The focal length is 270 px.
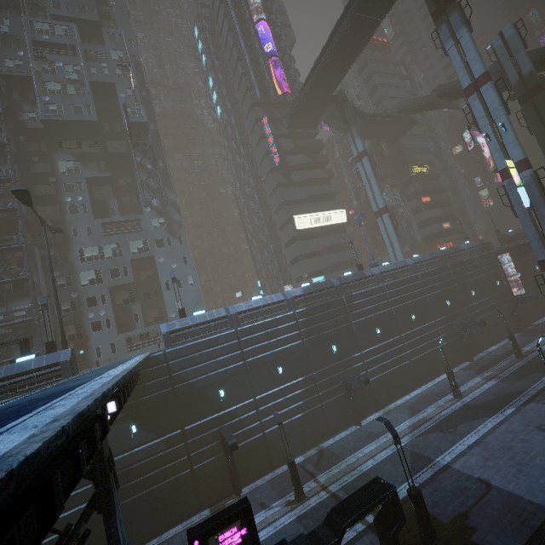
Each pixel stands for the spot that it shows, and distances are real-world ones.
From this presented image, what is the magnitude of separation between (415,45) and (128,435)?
103285 millimetres

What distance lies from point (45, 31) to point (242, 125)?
28.5 m

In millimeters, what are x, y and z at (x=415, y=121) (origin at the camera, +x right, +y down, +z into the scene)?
(25812, -27353, 49312)

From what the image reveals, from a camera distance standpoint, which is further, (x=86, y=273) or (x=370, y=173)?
(x=370, y=173)

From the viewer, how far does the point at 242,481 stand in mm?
21516

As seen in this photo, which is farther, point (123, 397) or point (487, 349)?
point (487, 349)

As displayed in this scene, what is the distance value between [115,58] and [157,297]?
33953 mm

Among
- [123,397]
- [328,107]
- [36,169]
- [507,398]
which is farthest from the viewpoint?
[328,107]

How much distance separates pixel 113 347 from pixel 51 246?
46.2 ft

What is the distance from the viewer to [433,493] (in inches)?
618

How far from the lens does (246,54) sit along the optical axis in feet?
145

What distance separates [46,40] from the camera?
115ft

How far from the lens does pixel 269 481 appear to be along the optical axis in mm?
21219

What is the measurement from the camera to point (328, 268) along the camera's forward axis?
44875 millimetres

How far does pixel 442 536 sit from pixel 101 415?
16517 mm

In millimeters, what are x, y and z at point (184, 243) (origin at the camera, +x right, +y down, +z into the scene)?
(-12422, -4141, 38406)

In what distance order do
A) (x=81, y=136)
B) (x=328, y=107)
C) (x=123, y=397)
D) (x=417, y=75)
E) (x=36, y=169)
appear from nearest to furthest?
(x=123, y=397)
(x=36, y=169)
(x=81, y=136)
(x=328, y=107)
(x=417, y=75)

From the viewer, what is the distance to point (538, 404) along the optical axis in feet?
68.7

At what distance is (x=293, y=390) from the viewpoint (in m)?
24.5

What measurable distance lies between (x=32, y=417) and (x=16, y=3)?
6103cm

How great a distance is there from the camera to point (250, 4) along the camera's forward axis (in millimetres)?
51031

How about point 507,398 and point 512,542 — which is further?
point 507,398

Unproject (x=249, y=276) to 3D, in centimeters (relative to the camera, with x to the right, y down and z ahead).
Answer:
(-620, 102, 7219)
